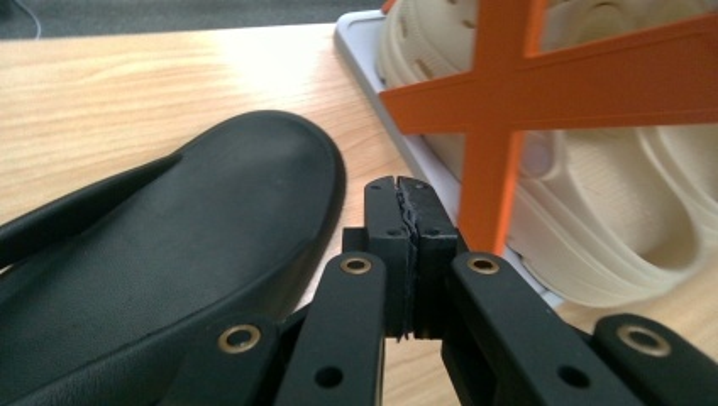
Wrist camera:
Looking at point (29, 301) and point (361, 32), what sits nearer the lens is point (29, 301).
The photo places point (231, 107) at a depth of 23.7 centimeters.
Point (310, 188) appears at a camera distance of 19.7 centimeters.
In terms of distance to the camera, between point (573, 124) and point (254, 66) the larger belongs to point (254, 66).
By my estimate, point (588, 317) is 23.4 centimeters from the camera.
